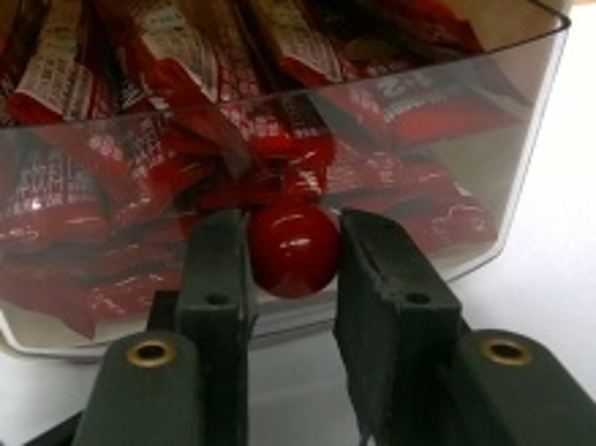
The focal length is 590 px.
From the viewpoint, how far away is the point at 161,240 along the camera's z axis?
0.400 feet

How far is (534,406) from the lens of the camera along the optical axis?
0.209 ft

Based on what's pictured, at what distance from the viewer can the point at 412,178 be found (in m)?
0.131

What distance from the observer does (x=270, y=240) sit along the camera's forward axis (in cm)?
9.4

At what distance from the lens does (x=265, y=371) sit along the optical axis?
0.153 metres

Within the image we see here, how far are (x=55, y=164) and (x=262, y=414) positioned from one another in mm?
77

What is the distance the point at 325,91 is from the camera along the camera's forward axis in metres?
0.115

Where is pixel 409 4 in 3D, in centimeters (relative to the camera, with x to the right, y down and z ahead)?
(2.4, -4.7, 12.9)

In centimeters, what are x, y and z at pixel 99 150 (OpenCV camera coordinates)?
(-3.8, -1.4, 10.8)

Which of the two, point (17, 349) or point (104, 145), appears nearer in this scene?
point (104, 145)

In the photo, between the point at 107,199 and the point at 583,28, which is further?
the point at 583,28

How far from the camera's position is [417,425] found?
7.8 centimetres

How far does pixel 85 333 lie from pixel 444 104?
0.303ft

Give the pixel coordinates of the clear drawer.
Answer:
(213, 164)

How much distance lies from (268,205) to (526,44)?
0.201ft

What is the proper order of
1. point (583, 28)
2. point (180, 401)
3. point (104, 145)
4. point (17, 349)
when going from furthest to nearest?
point (583, 28), point (17, 349), point (104, 145), point (180, 401)

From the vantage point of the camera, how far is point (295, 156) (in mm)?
110

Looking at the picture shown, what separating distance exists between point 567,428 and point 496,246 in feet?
0.315
